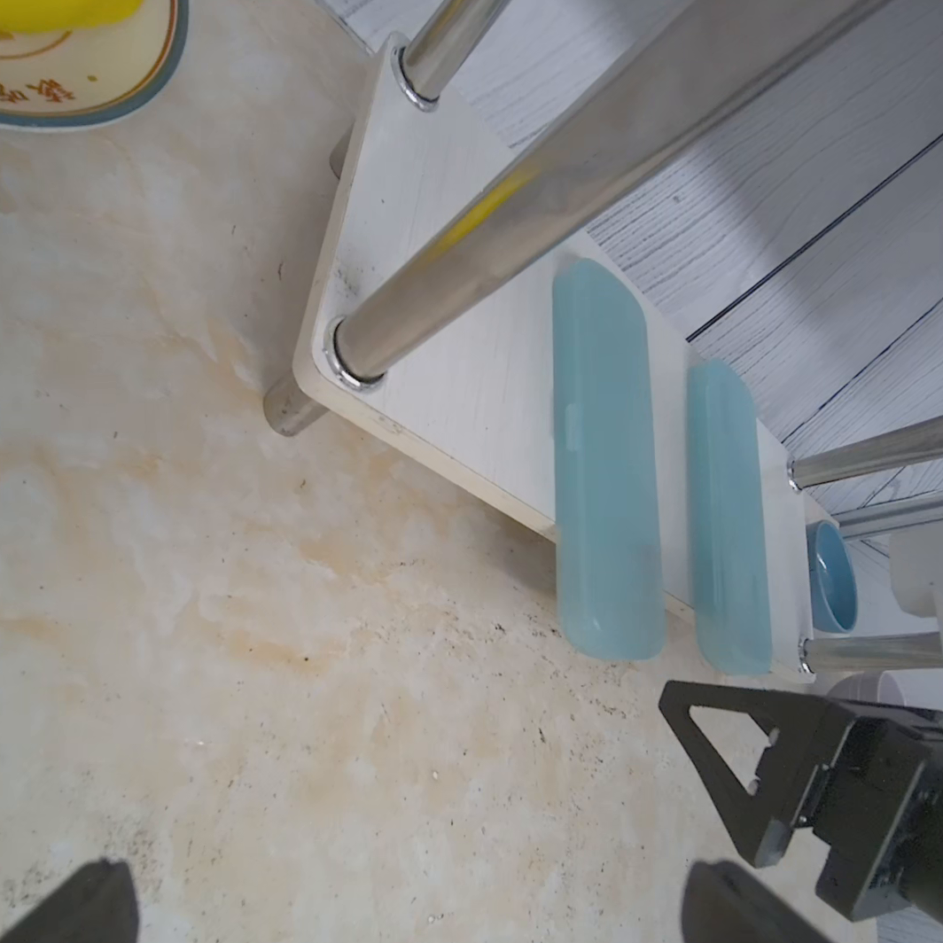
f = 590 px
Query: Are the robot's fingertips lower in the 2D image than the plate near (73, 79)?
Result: Yes.
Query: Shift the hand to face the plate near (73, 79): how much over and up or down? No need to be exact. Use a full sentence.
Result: The lateral and vertical move bringing the gripper in line with the plate is 130 mm left and 136 mm up.
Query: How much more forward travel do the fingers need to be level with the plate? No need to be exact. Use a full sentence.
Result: The forward distance from the fingertips along the gripper's pointing direction to the plate is 233 mm.
